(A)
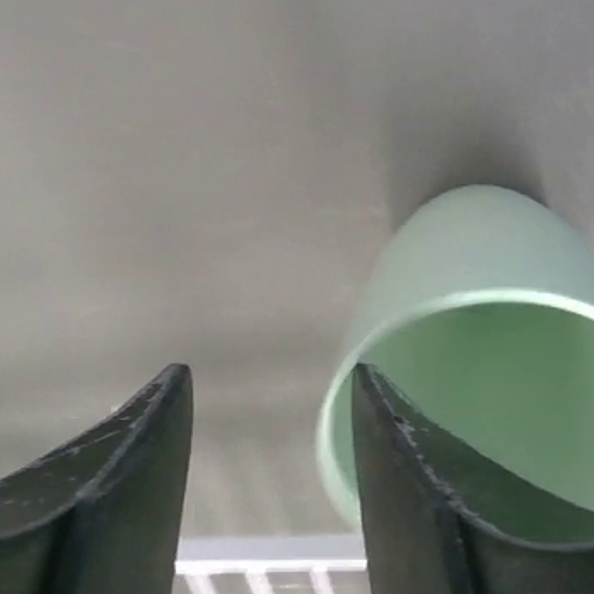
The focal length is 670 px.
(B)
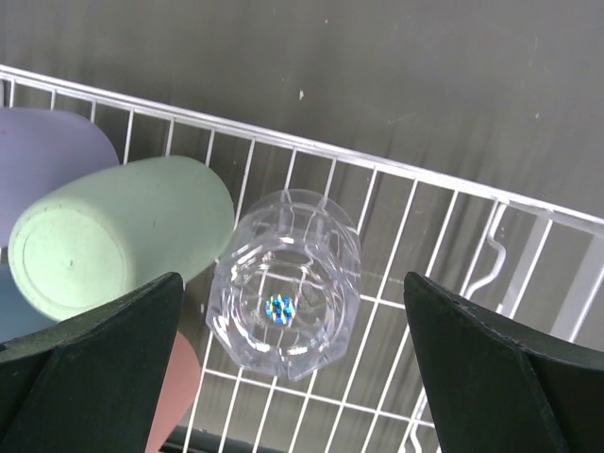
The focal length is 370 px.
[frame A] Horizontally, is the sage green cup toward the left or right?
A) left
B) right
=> B
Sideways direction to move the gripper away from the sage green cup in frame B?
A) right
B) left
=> A
